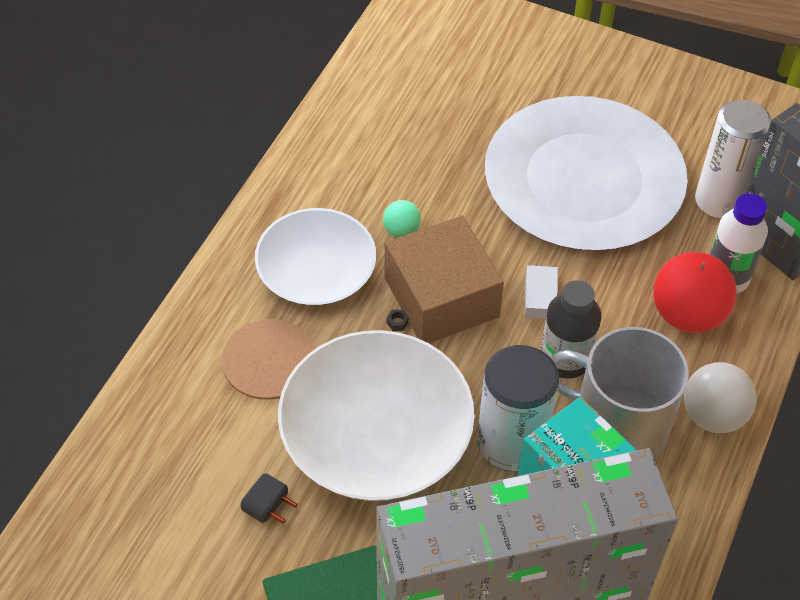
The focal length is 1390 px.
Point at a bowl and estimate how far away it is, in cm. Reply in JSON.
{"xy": [315, 256], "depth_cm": 143.7}
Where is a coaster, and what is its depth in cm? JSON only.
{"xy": [264, 357], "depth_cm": 136.5}
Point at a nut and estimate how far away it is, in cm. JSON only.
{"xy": [397, 315], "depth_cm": 139.5}
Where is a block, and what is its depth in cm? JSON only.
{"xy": [539, 290], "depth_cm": 139.8}
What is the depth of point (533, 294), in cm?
139.5
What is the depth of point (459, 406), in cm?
129.7
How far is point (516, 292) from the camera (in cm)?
141.8
